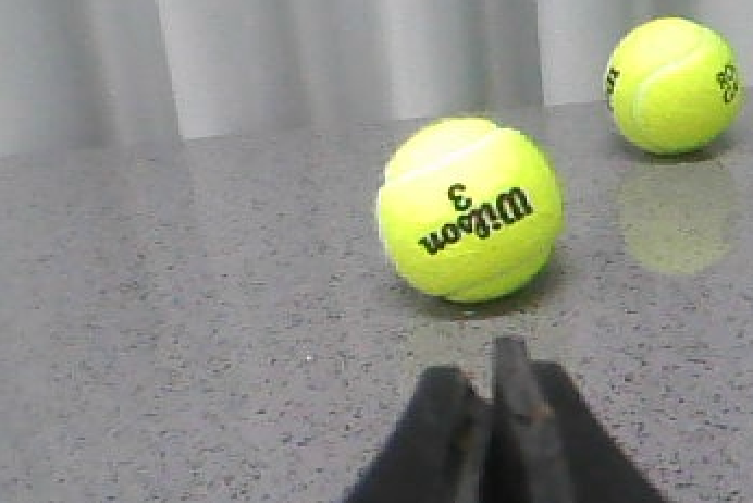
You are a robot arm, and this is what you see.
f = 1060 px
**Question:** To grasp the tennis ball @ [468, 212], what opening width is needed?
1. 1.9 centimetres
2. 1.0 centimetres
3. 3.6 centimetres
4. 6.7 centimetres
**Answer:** 4. 6.7 centimetres

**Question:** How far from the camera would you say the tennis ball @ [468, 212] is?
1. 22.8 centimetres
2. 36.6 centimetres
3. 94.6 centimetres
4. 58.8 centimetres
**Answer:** 2. 36.6 centimetres

